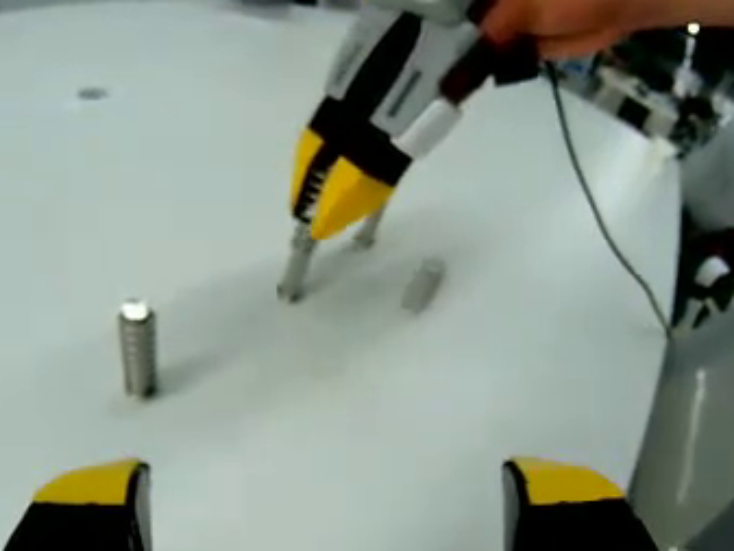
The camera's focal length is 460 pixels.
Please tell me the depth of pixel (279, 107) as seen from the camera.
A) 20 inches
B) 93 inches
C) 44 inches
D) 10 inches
A) 20 inches
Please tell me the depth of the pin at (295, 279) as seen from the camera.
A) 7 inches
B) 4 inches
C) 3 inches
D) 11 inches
D) 11 inches
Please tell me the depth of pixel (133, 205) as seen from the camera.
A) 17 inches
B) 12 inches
B) 12 inches
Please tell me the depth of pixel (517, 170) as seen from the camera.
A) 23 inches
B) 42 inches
A) 23 inches
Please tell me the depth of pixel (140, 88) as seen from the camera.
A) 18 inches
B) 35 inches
A) 18 inches
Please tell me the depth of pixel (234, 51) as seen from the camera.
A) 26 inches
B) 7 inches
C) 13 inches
A) 26 inches
